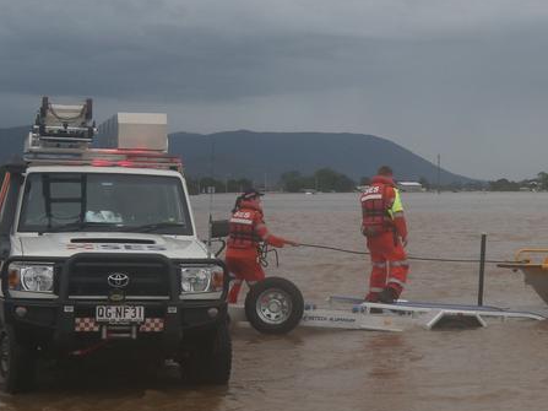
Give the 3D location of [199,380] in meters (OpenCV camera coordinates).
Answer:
(-0.67, 1.63, 10.65)

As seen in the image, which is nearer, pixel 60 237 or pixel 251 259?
pixel 60 237

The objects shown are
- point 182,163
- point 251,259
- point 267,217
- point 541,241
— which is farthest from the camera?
point 267,217

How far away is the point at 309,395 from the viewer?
10189 mm

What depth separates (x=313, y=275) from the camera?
2482 centimetres

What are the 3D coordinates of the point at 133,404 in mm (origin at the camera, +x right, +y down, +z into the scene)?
(-1184, 1707, 9935)

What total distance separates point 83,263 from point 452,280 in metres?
14.4

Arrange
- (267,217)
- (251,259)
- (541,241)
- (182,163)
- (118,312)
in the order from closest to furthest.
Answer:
(118,312) < (182,163) < (251,259) < (541,241) < (267,217)

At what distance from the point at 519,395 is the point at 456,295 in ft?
34.2

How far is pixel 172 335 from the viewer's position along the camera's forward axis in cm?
965

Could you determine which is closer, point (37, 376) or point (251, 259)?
point (37, 376)

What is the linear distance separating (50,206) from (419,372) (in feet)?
13.2

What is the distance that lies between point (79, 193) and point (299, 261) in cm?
1854

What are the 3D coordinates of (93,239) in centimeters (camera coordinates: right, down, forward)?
(-157, 30, 1021)

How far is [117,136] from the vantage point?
38.7 feet

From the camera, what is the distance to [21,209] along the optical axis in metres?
10.9

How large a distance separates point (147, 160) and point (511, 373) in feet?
14.2

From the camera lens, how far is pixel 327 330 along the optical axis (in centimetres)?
1468

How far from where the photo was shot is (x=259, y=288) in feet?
46.3

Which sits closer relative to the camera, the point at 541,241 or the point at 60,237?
the point at 60,237

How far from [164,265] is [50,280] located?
93cm

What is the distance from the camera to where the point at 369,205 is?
583 inches

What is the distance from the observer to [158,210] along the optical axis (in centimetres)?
1097
